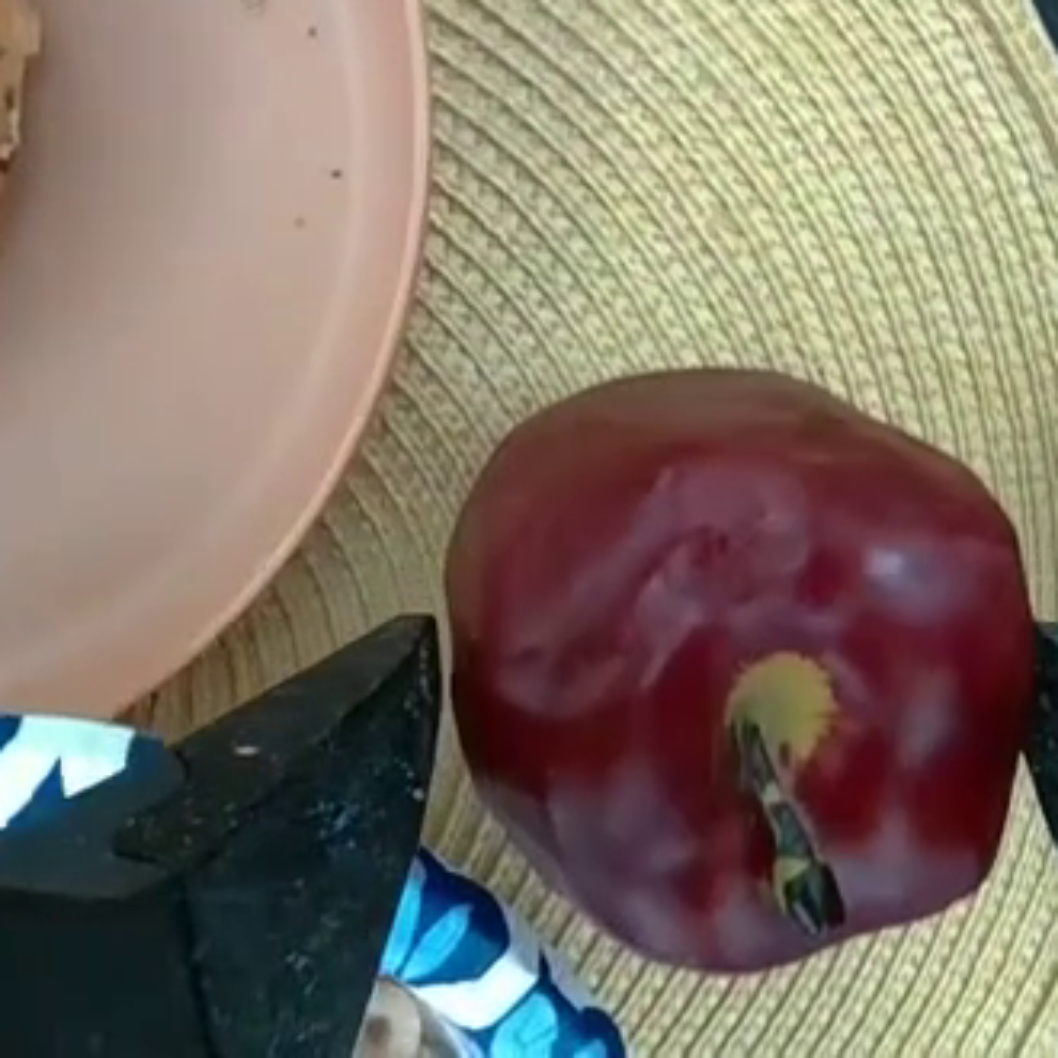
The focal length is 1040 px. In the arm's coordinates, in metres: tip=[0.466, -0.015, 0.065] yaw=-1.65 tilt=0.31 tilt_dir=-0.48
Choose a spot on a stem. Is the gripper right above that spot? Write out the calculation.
Stem: at (803, 880)
Going straight down, the gripper lands at: (743, 659)
Error right in the image ≈ 0.000 m
Error up in the image ≈ -0.013 m
Image right, in the arm's axes = (cos(yaw), sin(yaw)) = (cos(-1.65), sin(-1.65)) = (-0.079, -0.997)
Image up, in the arm's axes = (-sin(yaw), cos(yaw)) = (0.997, -0.079)
Move = error right × image right + error up × image up = 0.000 × (-0.079, -0.997) + (-0.013) × (0.997, -0.079) = (-0.013, 0.001) m
New position = tip + move = (0.466, -0.015) + (-0.013, 0.001) = (0.453, -0.014) m
Distance to move = √((-0.013)² + 0.001²) = 0.013 m
Lined up (within 0.02 m)? 0.013 < 0.02, so yes
